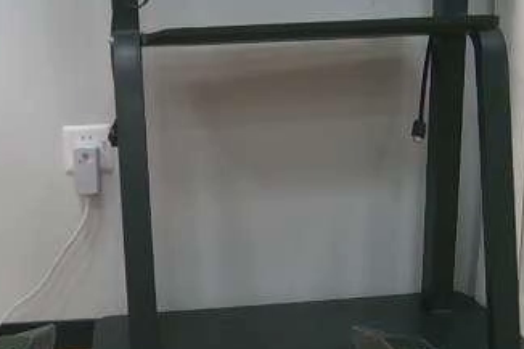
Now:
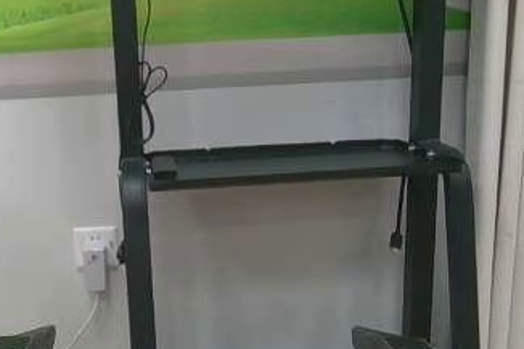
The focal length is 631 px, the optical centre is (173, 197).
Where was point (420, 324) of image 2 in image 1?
[445, 227]
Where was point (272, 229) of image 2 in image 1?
[281, 129]
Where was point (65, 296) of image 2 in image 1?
[52, 206]
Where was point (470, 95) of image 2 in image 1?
out of view
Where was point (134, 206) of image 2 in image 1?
[128, 68]
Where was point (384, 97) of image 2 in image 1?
out of view
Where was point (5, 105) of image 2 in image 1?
out of view
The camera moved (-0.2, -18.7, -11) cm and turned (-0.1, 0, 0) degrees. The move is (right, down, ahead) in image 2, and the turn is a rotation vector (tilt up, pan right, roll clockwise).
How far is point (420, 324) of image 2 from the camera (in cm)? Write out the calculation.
Match in image 1: (445, 227)
Lens distortion: small
Corrected for the turn = (445, 227) rotated by (0.1, 0, 0) degrees = (445, 226)
Disparity in y = 226 - 324 = -98 px
Pixels from centre = 226 - 197 = 29 px
Depth = (focal length × move down - pixels from centre × move ahead) / disparity = (631 × (-18.7) - 29 × (-11)) / (-98) = (-11799.7 - (-319)) / (-98) = -11480.7 / (-98) = 117.2 cm
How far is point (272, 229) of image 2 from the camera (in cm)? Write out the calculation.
Match in image 1: (281, 129)
Lens distortion: small
Corrected for the turn = (281, 129) rotated by (0.1, 0, 0) degrees = (281, 128)
Disparity in y = 128 - 229 = -101 px
Pixels from centre = 128 - 197 = -69 px
Depth = (focal length × move down - pixels from centre × move ahead) / disparity = (631 × (-18.7) - (-69) × (-11)) / (-101) = (-11799.7 - 759) / (-101) = -12558.7 / (-101) = 124.3 cm
